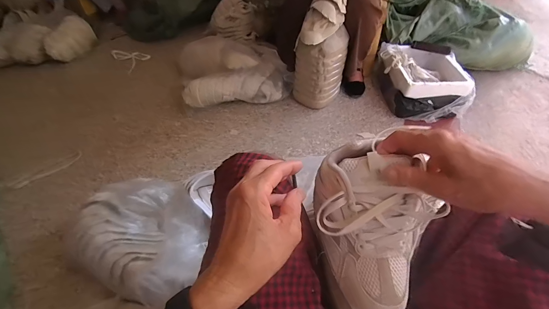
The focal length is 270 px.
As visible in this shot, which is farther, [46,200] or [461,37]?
[461,37]

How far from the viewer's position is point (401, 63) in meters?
1.14

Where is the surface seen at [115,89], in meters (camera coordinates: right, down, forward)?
(-0.786, -0.321, 1.345)

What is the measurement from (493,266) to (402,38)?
1252 millimetres

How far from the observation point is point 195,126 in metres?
1.14

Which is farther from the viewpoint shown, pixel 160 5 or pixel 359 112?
pixel 160 5

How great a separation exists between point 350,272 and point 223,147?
0.80 metres

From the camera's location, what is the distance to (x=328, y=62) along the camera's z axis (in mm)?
1024

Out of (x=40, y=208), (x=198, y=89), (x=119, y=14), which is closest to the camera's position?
(x=40, y=208)

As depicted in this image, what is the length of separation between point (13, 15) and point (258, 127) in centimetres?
193.0

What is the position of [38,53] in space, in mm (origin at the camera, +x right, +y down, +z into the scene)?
(-1284, -549, 1484)

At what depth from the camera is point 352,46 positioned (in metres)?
1.08

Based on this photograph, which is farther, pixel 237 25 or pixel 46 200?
pixel 237 25

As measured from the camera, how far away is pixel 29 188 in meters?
0.94

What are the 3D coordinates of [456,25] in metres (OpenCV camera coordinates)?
(0.849, -0.602, 1.272)

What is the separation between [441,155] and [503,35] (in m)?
1.36

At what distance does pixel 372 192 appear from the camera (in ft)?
1.00

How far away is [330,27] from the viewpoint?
0.96m

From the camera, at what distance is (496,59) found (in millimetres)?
1274

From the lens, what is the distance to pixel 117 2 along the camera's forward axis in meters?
1.85

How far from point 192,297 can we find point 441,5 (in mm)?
1624

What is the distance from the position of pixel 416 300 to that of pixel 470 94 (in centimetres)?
101.7

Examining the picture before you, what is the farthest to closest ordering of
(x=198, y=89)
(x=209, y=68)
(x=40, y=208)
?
(x=209, y=68) → (x=198, y=89) → (x=40, y=208)
